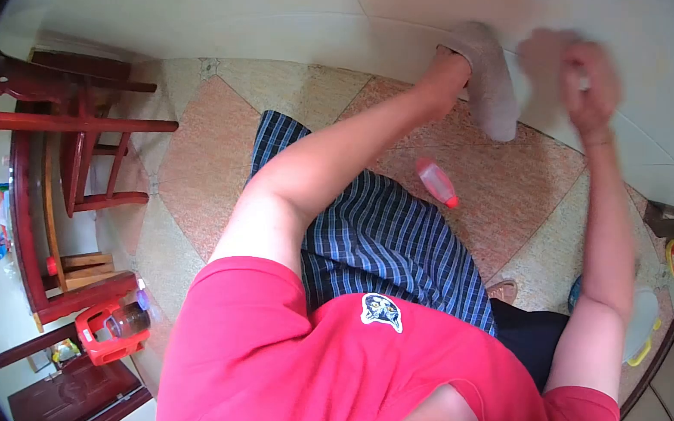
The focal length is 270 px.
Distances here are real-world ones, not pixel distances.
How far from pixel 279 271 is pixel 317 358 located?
0.072 meters

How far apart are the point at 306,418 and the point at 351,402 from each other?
3.6 centimetres

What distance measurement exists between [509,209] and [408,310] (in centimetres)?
47.5

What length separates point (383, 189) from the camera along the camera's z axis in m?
0.403

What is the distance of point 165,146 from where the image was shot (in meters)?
0.936

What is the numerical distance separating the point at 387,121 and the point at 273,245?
169 mm

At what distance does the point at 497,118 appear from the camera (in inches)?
11.81

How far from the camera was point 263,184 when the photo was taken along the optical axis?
0.269 meters

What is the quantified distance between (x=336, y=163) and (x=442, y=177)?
0.161 metres

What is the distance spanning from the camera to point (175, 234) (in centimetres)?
97.1

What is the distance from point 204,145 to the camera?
84.9 cm

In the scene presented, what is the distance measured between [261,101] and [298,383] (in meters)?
0.778

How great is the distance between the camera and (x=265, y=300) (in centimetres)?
16.0

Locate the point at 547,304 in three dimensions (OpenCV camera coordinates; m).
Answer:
(0.562, 0.259, 0.517)

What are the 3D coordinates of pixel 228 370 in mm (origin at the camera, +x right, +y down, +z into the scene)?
(-58, 82, 111)

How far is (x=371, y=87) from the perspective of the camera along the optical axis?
2.040 ft

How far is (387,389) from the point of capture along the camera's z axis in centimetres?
15.7

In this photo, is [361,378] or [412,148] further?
[412,148]

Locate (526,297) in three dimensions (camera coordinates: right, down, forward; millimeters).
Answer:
(493, 231, 538)
